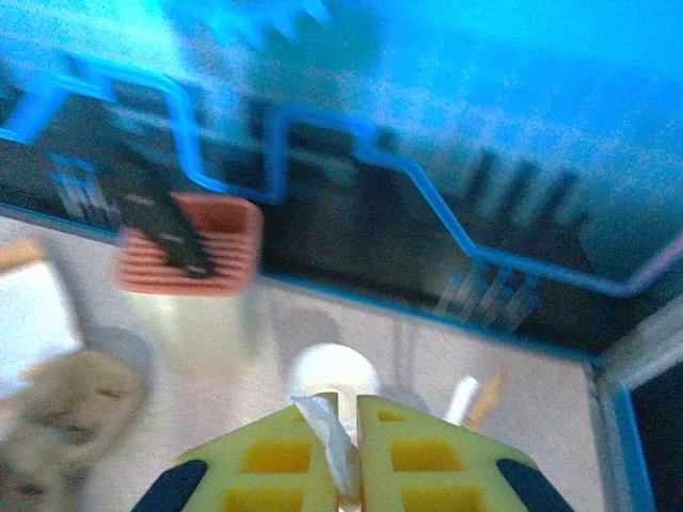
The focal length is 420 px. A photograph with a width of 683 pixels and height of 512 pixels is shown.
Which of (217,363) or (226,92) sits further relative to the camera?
(217,363)

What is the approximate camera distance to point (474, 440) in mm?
69

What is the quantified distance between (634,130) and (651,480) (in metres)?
0.451

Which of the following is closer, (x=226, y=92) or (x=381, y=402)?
(x=381, y=402)

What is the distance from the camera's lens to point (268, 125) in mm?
477

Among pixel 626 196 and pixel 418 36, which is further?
pixel 626 196

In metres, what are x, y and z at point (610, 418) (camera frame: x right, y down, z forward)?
(0.382, 0.226, 0.590)

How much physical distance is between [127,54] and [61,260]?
13.90 inches

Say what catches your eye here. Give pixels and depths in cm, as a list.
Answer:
- thin white strip (320, 418): 7.3 cm

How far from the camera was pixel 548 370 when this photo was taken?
0.617 metres

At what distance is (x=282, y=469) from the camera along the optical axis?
7.3 centimetres

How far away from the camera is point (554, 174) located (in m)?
0.440

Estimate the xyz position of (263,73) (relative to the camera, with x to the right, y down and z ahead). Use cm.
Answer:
(-8.3, -19.5, 43.2)

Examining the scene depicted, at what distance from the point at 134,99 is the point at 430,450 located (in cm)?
54.3

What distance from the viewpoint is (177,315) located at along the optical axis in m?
0.421

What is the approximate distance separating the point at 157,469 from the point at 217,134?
0.399m

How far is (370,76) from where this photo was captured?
410 mm

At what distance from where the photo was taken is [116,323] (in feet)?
1.913
